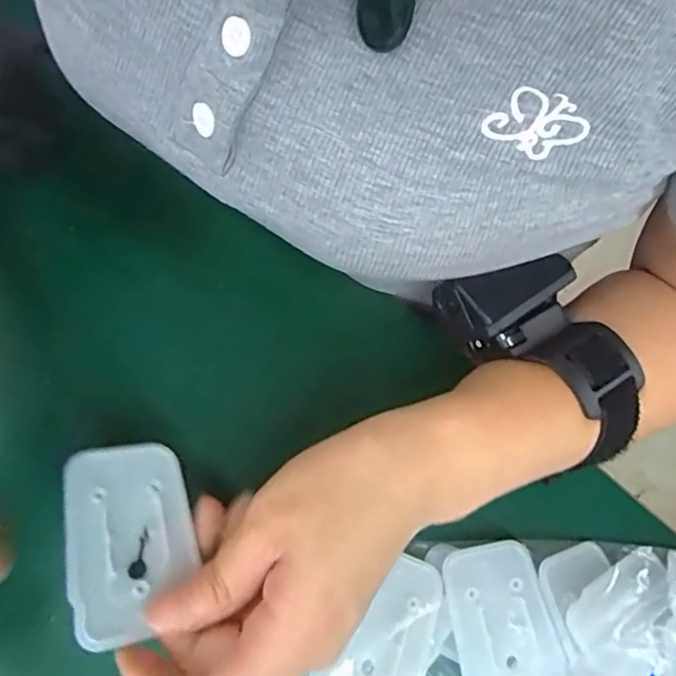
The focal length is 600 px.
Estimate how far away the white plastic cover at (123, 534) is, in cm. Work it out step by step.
Endpoints: (131, 445), (131, 645)
True size ≈ 7.4 cm
Size in the image = 645 - 445 = 200 px
Distance = focal length · true size / size in the image = 600 · 7.4 / 200 = 22.2 cm
